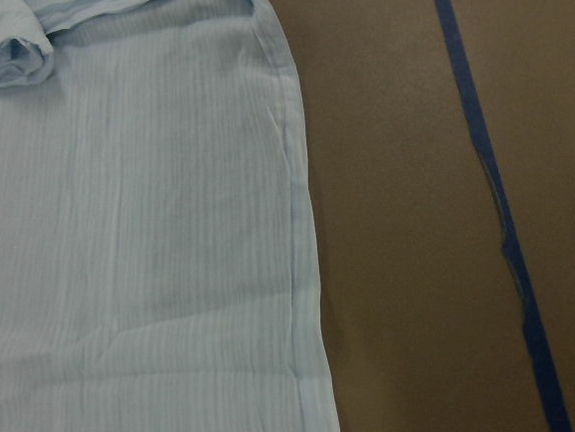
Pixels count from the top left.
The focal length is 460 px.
What distance separates the surface at (507,214) from the camera?
=> 24.4 cm
Figure out whether the surface at (481,387) or the surface at (337,97) is nearer the camera.
=> the surface at (481,387)
What is the distance between the surface at (507,214) and the surface at (526,45), measured point to point?
=> 10.8 cm
